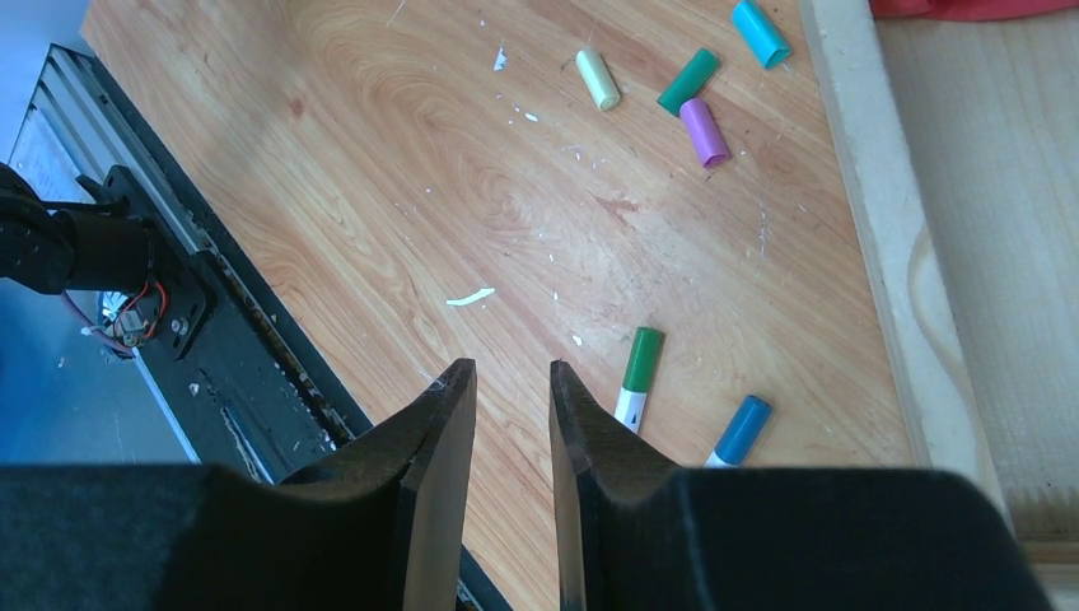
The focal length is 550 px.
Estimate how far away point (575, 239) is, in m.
0.287
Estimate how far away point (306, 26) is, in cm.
39.3
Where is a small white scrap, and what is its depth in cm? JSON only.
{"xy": [481, 293], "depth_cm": 31.3}
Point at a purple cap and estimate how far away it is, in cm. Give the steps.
Pixel: (695, 113)
Edges: (688, 99), (717, 163)
Size in the image = sqrt((717 - 688)^2 + (163 - 99)^2) = 70 px
True size ≈ 3.2 cm
Depth = focal length * true size / size in the image = 550 * 3.2 / 70 = 25.1 cm
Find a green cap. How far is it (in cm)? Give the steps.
Pixel: (649, 336)
Edges: (635, 391), (651, 329)
Size in the image = sqrt((651 - 635)^2 + (391 - 329)^2) = 64 px
True size ≈ 3.0 cm
Depth = focal length * true size / size in the image = 550 * 3.0 / 64 = 25.8 cm
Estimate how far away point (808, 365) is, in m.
0.233
